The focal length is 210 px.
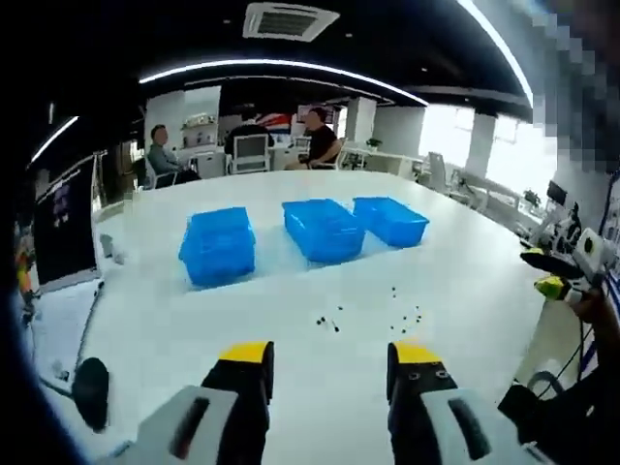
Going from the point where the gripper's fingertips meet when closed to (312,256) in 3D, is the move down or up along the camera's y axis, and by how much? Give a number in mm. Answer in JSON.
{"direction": "up", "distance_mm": 42}

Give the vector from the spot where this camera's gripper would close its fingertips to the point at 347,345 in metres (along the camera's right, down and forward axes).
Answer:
(0.029, 0.056, 0.089)

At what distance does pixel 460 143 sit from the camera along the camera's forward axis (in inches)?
137.50

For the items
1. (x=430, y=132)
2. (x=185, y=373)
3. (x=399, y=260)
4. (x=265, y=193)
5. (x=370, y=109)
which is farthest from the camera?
(x=370, y=109)

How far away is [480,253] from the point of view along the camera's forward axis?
0.43 metres

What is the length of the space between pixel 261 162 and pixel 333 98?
4001mm

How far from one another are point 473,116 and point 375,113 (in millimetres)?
2965

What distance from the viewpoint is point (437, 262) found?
37.7 centimetres

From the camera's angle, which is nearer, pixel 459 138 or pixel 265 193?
pixel 265 193

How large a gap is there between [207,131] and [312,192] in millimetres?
3471

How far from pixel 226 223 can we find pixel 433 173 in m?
1.98

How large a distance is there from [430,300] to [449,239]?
28.7 centimetres

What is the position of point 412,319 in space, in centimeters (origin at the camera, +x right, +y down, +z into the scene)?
(12.0, 9.2, 24.9)

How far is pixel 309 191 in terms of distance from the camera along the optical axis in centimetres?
71.1

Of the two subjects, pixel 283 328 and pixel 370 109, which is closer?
pixel 283 328

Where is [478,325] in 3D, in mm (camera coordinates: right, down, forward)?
(236, 113, 233)

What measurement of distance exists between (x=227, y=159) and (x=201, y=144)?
1.00 meters

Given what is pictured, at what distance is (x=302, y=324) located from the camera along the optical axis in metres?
0.24

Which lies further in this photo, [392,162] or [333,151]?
[392,162]

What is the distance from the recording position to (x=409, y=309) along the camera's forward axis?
26.5 centimetres

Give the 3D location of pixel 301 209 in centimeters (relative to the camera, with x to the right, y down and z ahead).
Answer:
(-5.0, -9.2, 44.9)

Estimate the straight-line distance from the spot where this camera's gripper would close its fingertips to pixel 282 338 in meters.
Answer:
0.11

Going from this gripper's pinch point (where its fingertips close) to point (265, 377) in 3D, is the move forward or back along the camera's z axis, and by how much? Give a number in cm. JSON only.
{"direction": "back", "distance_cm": 4.4}

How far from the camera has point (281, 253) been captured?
36.2 centimetres

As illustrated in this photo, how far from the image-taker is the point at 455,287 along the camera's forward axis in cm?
31.0

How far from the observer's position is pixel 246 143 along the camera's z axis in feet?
7.06

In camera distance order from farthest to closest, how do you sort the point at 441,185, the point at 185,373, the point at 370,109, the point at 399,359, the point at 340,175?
1. the point at 370,109
2. the point at 441,185
3. the point at 340,175
4. the point at 185,373
5. the point at 399,359
